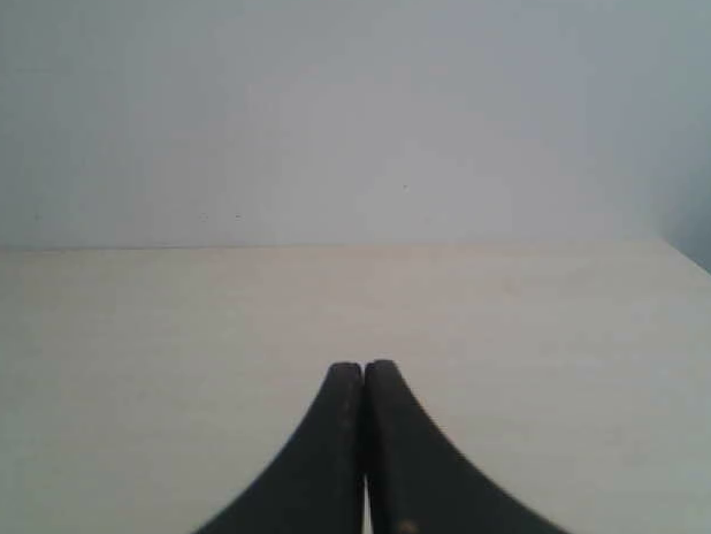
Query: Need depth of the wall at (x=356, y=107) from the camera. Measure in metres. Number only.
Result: 0.637
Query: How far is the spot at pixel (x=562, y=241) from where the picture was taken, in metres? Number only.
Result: 0.717
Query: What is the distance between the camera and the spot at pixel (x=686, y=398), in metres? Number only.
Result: 0.444
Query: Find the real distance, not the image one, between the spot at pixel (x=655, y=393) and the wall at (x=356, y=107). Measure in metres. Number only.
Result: 0.408
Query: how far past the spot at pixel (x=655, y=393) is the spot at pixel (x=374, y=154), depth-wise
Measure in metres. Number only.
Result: 0.213
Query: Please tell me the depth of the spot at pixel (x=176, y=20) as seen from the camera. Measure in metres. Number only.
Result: 0.594
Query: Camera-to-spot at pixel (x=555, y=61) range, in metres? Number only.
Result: 0.614
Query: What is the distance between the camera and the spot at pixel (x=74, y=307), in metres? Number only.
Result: 0.587
